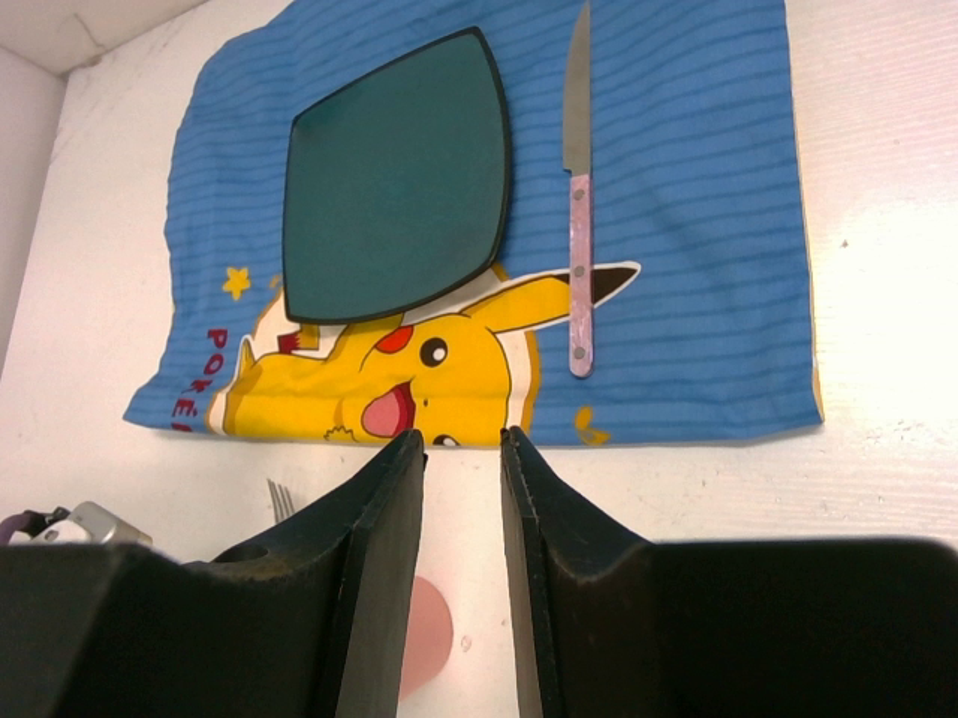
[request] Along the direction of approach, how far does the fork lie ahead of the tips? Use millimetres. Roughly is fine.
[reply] 110 mm.
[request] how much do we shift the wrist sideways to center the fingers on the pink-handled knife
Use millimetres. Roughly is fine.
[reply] Right by 62 mm.
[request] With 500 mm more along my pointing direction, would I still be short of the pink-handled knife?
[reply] No.
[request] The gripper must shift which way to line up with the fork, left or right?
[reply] Left.
